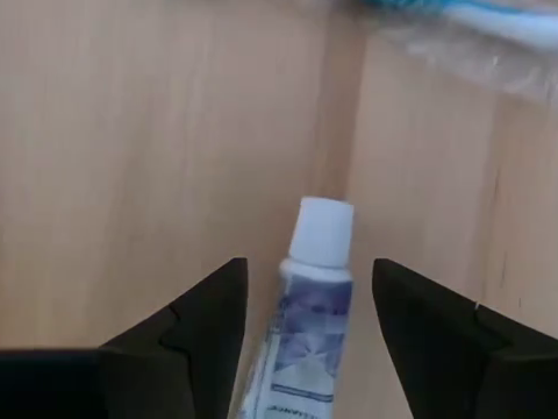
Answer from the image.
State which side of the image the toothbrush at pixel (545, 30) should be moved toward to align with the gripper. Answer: left
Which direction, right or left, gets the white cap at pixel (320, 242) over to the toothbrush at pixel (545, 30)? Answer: right
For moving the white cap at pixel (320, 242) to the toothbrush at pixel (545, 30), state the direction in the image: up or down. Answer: up
